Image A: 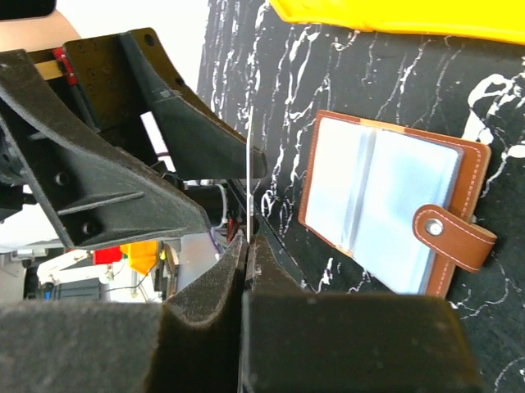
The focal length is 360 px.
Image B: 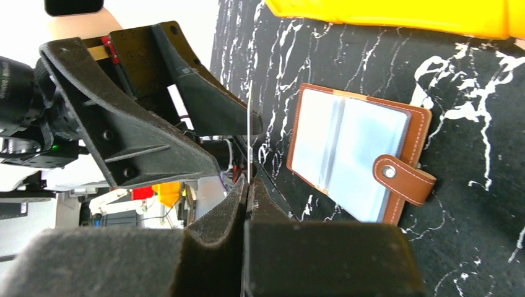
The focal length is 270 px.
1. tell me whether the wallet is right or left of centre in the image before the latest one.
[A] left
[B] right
[B] right
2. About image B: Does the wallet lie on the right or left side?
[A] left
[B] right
[B] right
